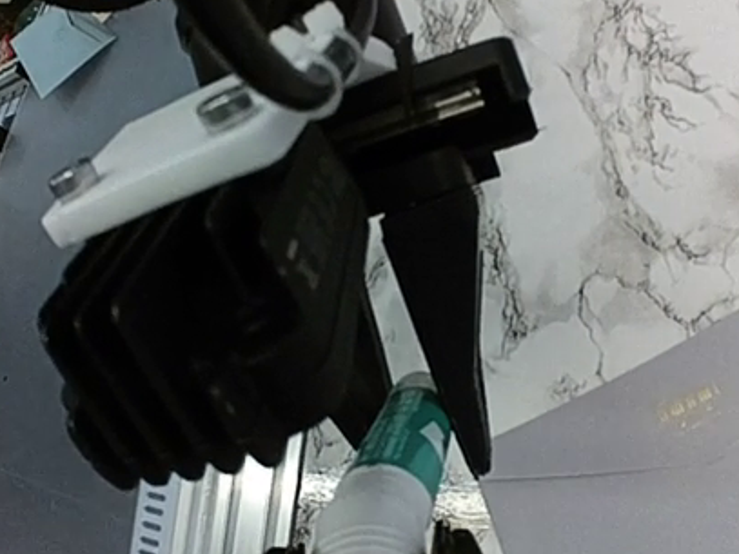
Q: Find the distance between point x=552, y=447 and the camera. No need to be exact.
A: The camera is 29 centimetres from point x=552, y=447.
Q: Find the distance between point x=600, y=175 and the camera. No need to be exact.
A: The camera is 33 centimetres from point x=600, y=175.
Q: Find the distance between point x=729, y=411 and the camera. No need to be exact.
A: The camera is 26 centimetres from point x=729, y=411.
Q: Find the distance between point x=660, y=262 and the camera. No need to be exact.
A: The camera is 30 centimetres from point x=660, y=262.
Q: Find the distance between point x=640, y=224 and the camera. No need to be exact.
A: The camera is 31 centimetres from point x=640, y=224.
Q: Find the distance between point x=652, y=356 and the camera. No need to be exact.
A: The camera is 29 centimetres from point x=652, y=356.
